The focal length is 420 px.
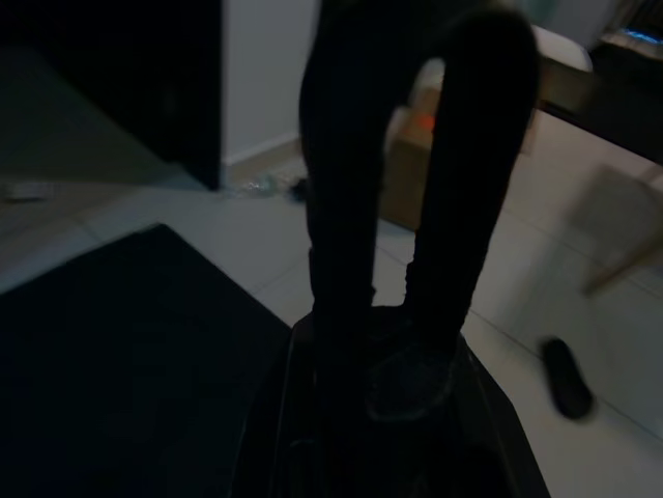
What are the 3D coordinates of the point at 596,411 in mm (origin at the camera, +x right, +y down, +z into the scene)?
(591, 374, 929)

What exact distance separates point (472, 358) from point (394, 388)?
0.050 feet

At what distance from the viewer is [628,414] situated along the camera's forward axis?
940 mm

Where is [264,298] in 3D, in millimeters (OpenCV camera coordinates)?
(-163, 135, 1029)

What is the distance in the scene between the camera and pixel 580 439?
87.2 centimetres

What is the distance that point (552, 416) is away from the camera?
900mm

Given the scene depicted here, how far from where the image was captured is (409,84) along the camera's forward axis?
0.254ft

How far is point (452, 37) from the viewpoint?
0.243ft

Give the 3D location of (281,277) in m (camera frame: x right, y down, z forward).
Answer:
(-0.130, 0.089, 1.094)

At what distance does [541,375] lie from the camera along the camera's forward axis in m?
0.975

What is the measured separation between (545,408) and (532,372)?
0.086 meters

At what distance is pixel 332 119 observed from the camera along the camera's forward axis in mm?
78

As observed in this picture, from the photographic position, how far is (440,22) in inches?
2.82

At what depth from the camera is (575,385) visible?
37.07 inches
